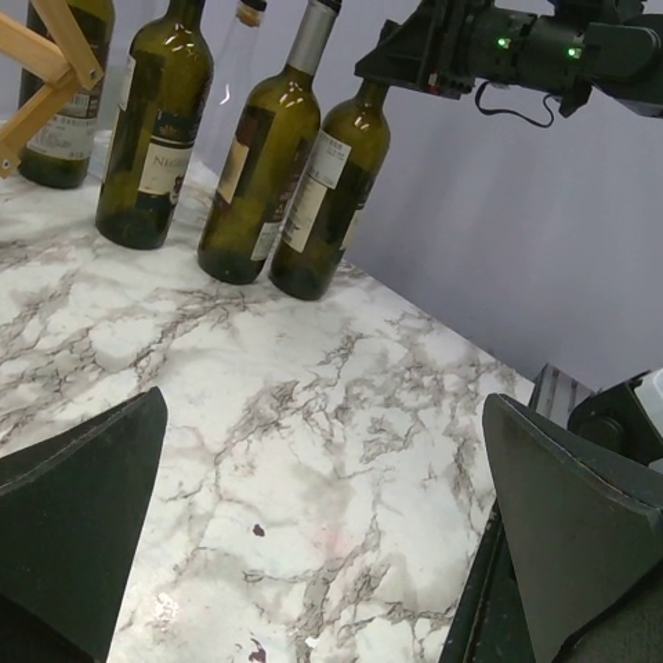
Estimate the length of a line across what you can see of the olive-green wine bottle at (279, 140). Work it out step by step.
True size ≈ 7.0 cm
Edge pixels: (238, 126), (308, 150)
Apparent size = √((308 - 238)² + (150 - 126)²) = 74 px
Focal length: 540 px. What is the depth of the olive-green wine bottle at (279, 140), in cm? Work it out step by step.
Depth = focal length · true size / apparent size = 540 · 7.0 / 74 = 51.1 cm
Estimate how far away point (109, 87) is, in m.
0.636
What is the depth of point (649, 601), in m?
0.069
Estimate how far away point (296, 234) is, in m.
0.585
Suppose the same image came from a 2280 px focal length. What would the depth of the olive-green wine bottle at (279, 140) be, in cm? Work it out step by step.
Depth = focal length · true size / apparent size = 2280 · 7.0 / 74 = 215.7 cm
